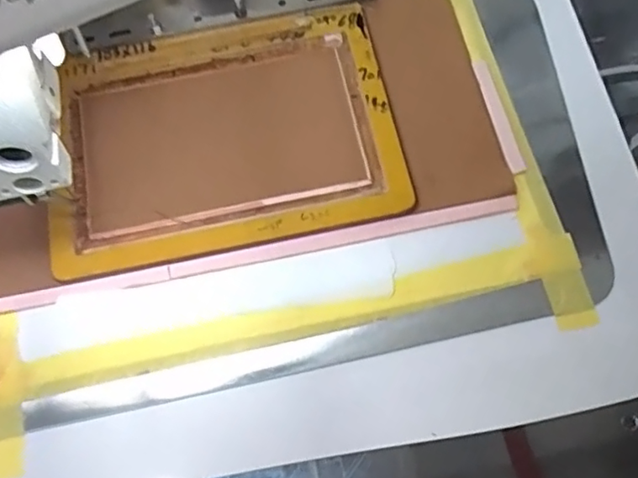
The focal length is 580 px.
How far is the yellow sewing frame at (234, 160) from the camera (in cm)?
38.8
